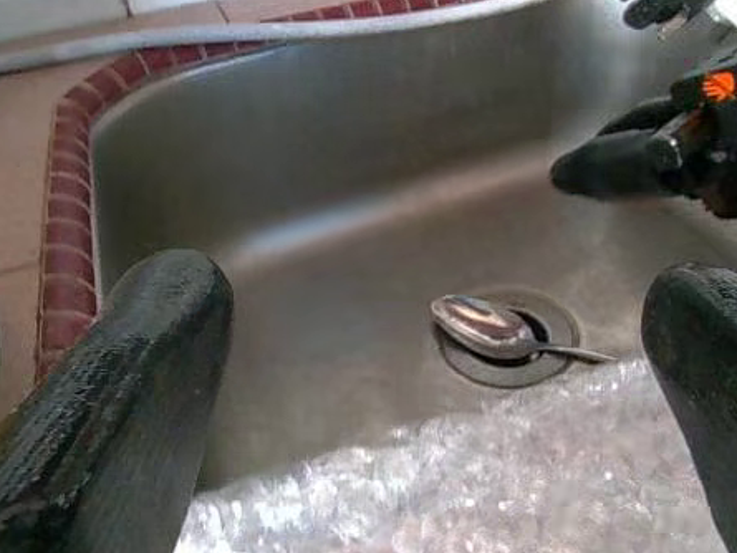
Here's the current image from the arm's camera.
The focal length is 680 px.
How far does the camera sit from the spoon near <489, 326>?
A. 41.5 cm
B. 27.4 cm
A.

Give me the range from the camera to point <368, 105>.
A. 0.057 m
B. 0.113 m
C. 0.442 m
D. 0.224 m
C.

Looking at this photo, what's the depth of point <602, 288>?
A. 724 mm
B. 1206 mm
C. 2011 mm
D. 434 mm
D.

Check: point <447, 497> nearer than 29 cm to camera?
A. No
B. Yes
B.

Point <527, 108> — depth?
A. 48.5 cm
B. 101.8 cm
A.

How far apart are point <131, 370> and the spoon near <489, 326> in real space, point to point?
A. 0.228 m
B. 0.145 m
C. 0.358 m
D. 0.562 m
C.

